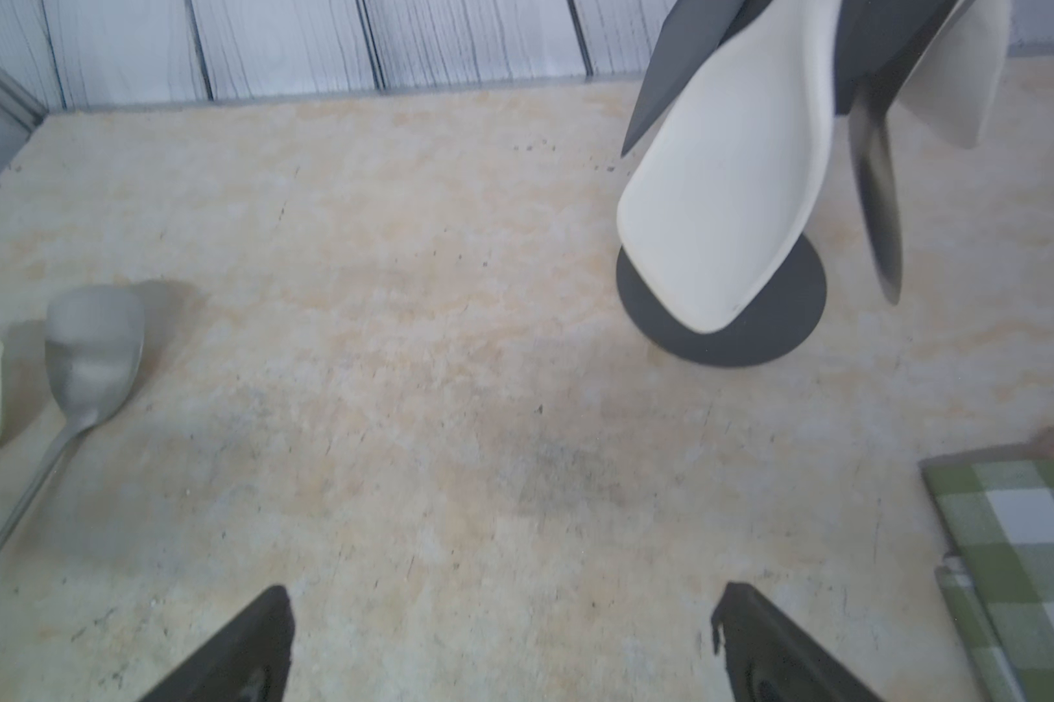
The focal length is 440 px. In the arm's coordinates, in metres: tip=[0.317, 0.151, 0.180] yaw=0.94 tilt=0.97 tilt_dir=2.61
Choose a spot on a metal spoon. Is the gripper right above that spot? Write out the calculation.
Metal spoon: pixel (96, 321)
Spot straight below the gripper: (559, 599)
Error right in the picture ≈ -0.350 m
Error up in the picture ≈ 0.176 m
Picture right, in the arm's axes = (cos(yaw), sin(yaw)) = (cos(0.94), sin(0.94)) = (0.590, 0.808)
Picture up, in the arm's axes = (-sin(yaw), cos(yaw)) = (-0.808, 0.590)
Move = error right × picture right + error up × picture up = -0.350 × (0.590, 0.808) + 0.176 × (-0.808, 0.590) = (-0.349, -0.179) m
New position = tip + move = (0.317, 0.151) + (-0.349, -0.179) = (-0.032, -0.028) m
Distance to move = √((-0.349)² + (-0.179)²) = 0.392 m
Lined up (within 0.02 m)? 0.392 ≥ 0.02, so no
